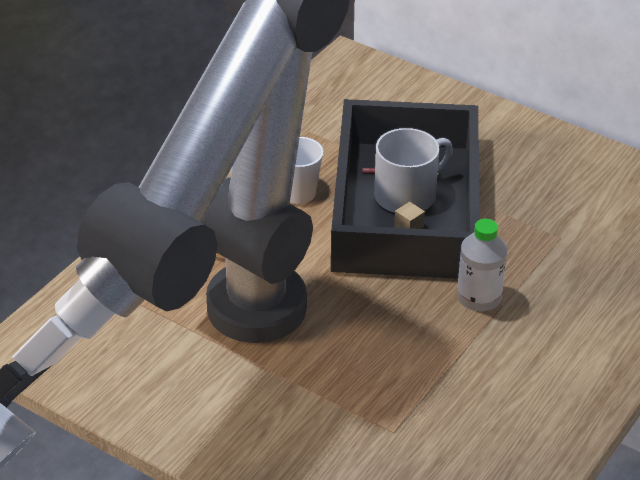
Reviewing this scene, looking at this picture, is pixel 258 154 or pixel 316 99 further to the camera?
pixel 316 99

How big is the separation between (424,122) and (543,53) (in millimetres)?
255

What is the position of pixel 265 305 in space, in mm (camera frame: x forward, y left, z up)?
(2061, 71, -86)

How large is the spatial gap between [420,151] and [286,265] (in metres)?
0.365

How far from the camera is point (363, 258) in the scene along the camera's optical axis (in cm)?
215.3

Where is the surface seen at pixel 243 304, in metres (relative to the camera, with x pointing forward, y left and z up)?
(2.061, 0.100, -0.084)

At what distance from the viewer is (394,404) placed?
6.527 feet

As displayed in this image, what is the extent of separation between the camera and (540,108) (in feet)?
8.313

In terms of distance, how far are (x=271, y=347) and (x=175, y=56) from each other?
6.004 feet

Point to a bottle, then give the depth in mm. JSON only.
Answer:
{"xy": [482, 267], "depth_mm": 2065}

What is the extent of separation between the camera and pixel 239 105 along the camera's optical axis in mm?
1740

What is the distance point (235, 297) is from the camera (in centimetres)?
206.2

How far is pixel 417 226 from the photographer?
2.228m

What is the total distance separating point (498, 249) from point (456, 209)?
0.218 meters

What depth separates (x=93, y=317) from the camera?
5.513 ft

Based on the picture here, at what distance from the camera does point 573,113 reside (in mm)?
2501

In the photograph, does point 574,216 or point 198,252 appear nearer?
point 198,252

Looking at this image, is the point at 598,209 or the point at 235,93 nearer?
the point at 235,93
